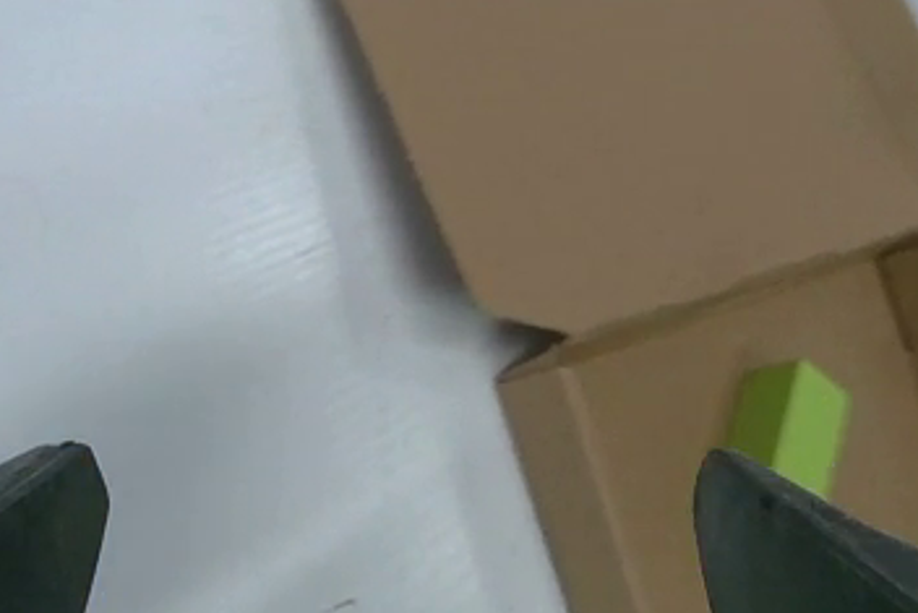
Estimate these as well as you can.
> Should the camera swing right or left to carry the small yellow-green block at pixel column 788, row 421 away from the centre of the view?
left
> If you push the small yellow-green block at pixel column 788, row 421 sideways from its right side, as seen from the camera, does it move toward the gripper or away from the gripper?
toward the gripper
